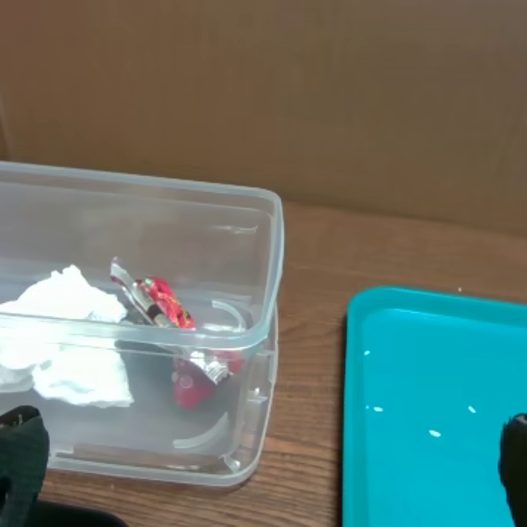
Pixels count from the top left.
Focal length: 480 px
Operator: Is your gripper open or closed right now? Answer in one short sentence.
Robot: My gripper is open.
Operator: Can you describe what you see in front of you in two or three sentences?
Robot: A clear plastic container on a brown wood-grain surface holds a crumpled white item and a shiny red wrapper. To its right is a turquoise tray with a few small white specks on it. A plain brown surface fills the background.
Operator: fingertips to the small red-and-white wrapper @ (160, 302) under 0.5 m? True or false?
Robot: true
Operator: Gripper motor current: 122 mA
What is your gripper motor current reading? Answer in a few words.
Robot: 122 mA
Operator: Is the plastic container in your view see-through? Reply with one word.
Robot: Yes
